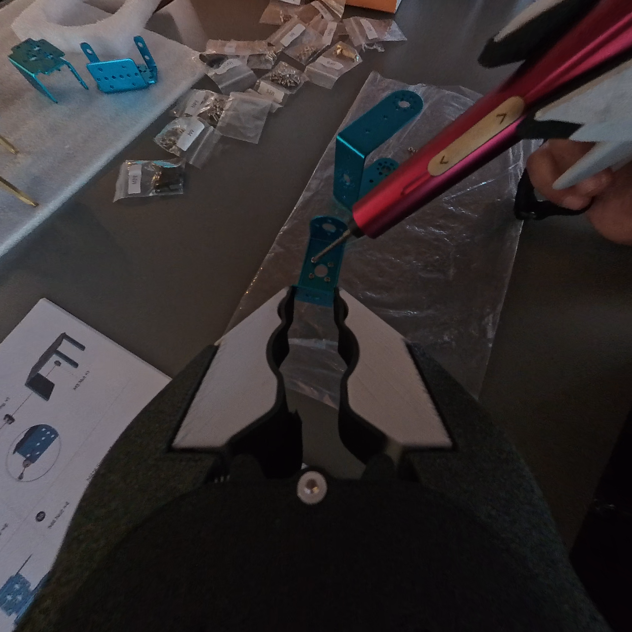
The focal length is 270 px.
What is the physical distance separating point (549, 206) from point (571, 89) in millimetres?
154

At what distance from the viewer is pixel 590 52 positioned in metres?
0.073

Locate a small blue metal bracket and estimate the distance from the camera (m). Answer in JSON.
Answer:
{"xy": [319, 263], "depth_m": 0.154}

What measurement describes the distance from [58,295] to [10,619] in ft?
0.627

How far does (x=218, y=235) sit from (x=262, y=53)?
218 mm

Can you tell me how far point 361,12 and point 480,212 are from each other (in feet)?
0.941

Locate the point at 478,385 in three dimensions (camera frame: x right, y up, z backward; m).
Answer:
(0.108, -0.046, -0.176)

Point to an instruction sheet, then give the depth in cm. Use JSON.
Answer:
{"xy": [51, 410], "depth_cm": 17.6}

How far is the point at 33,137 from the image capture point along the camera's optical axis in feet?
0.814

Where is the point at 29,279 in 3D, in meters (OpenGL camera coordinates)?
(-0.224, 0.028, -0.207)

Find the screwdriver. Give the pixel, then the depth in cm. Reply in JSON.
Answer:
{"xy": [461, 150], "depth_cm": 9.3}

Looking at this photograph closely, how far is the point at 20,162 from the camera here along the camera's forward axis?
0.786 feet

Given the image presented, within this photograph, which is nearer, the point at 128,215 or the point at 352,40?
the point at 128,215

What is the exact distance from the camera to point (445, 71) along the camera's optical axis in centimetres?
26.9

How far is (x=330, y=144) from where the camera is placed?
0.242m

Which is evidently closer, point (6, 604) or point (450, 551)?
point (450, 551)

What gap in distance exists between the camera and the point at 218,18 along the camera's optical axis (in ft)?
0.999

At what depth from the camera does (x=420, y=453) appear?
62 millimetres

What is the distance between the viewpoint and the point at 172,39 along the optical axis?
29.5 cm

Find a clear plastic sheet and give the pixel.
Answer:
(427, 273)

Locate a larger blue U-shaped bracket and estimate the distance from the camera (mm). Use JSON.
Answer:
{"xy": [366, 150], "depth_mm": 172}

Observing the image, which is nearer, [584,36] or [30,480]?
[584,36]
